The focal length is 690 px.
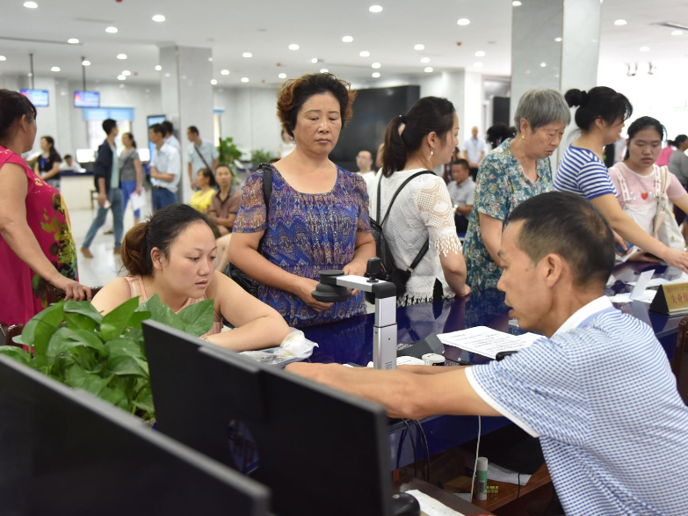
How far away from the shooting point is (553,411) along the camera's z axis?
3.97 ft

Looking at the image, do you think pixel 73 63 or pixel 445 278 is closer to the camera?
pixel 445 278

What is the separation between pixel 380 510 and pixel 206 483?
26cm

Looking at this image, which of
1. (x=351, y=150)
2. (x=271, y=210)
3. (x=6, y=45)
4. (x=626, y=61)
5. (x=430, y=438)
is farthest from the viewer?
(x=351, y=150)

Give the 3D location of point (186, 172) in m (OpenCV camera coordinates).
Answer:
(-2.86, -1.55, 12.60)

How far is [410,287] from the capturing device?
2743mm

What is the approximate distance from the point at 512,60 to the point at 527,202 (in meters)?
5.87

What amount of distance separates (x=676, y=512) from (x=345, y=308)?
138cm

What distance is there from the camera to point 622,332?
4.01 ft

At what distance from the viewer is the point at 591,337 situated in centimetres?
121

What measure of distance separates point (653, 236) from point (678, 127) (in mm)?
18674

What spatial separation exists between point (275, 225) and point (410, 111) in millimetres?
810

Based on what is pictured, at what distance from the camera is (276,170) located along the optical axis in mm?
2415

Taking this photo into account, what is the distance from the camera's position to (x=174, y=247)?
200 cm

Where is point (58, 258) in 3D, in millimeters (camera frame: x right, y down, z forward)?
(-1183, 4, 2883)

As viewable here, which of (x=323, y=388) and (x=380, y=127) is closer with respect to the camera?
(x=323, y=388)

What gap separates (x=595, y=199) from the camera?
3.02m

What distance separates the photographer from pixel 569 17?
6442mm

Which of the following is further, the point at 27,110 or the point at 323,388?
the point at 27,110

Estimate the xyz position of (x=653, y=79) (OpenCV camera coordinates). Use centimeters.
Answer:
(838, -484, 1855)

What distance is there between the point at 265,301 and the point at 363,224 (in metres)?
0.46

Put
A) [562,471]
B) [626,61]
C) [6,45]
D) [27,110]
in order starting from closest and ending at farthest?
1. [562,471]
2. [27,110]
3. [6,45]
4. [626,61]

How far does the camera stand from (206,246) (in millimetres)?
2022
